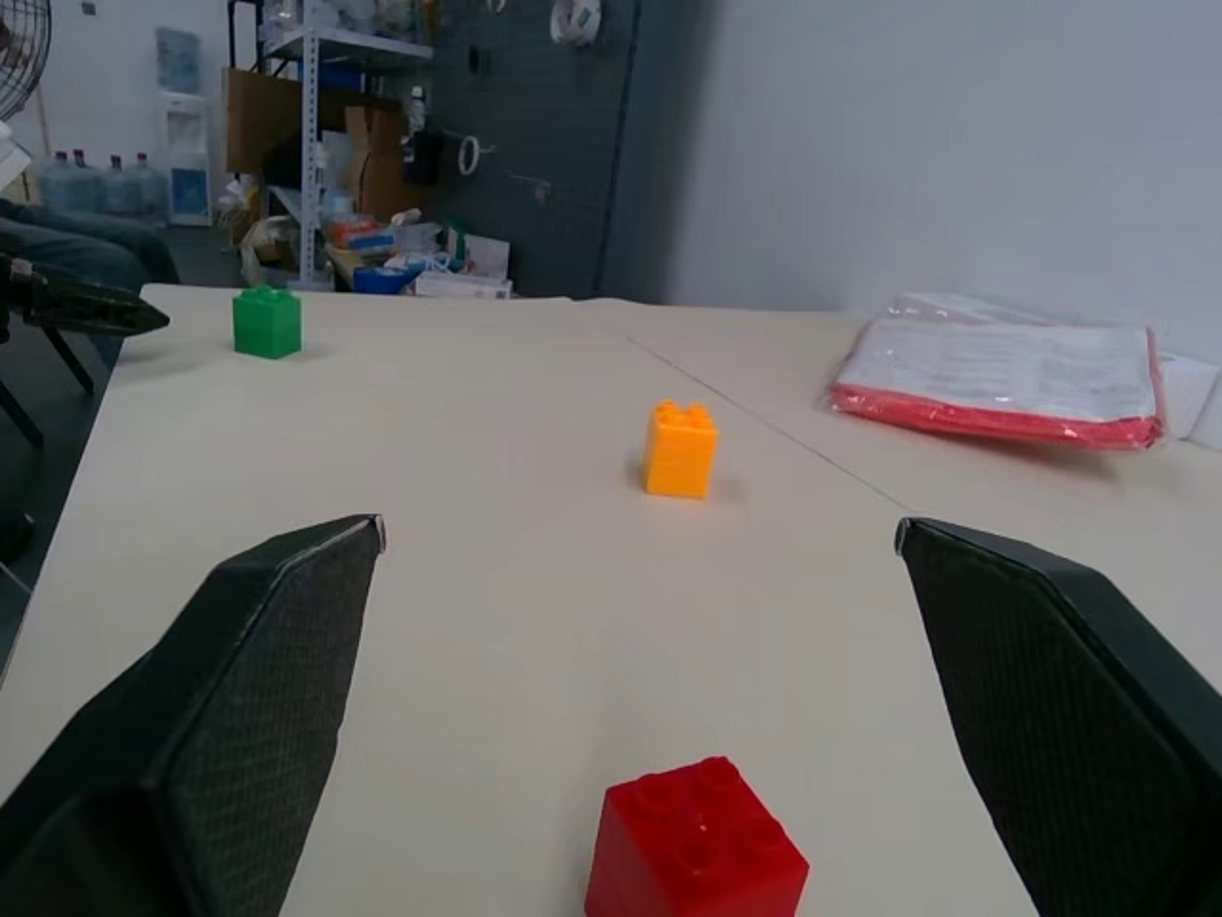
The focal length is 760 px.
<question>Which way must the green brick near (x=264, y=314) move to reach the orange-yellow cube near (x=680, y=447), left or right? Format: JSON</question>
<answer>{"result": "right"}</answer>
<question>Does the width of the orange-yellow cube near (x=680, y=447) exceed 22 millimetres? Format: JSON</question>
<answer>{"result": true}</answer>
